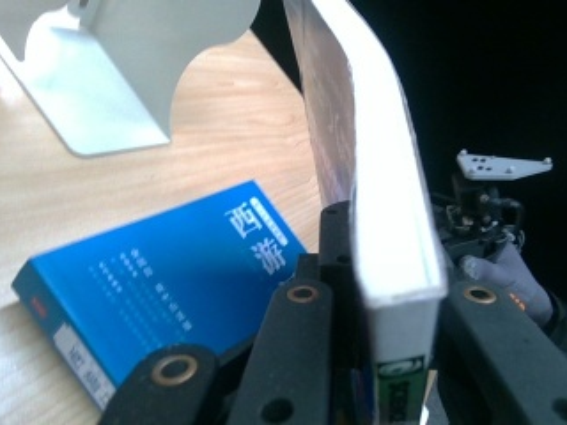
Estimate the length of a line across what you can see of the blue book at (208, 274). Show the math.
True size ≈ 17.5 cm
Edges: (49, 339), (297, 239)
Size in pixels = sqrt((297 - 49)^2 + (339 - 239)^2) = 267 px
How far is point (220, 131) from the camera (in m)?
0.404
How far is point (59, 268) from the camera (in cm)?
18.7
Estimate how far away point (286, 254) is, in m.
0.301
